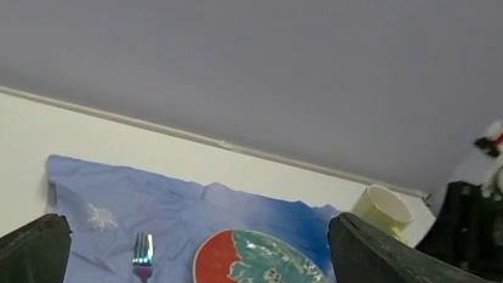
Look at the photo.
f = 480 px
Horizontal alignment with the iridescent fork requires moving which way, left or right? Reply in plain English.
Going by the photo, left.
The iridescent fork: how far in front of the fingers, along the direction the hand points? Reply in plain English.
Approx. 21.2 centimetres.
